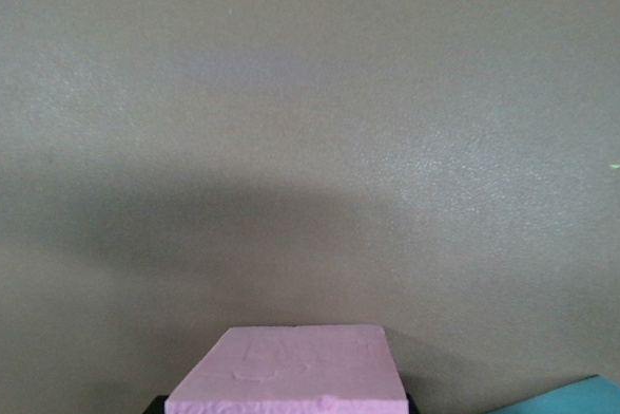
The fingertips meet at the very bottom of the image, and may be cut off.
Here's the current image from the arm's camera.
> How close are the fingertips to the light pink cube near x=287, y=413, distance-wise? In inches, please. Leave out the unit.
2.7
